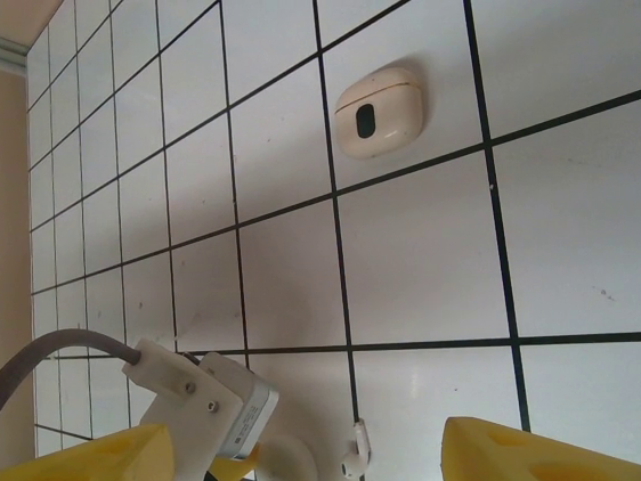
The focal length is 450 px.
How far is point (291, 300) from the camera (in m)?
0.32
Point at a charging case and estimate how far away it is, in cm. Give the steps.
Pixel: (380, 108)
Opposite edges: (336, 128), (421, 98)
Size in the image = sqrt((421 - 336)**2 + (128 - 98)**2) = 90 px
Physical size ~ 5.1 cm
Depth = focal length * physical size / size in the image = 450 * 5.1 / 90 = 25.5 cm
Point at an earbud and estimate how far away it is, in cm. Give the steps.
Pixel: (355, 464)
Opposite edges: (350, 477), (365, 431)
Size in the image = sqrt((365 - 350)**2 + (477 - 431)**2) = 48 px
Physical size ~ 2.8 cm
Depth = focal length * physical size / size in the image = 450 * 2.8 / 48 = 26.2 cm
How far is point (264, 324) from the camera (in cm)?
33.9
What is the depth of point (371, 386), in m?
0.27
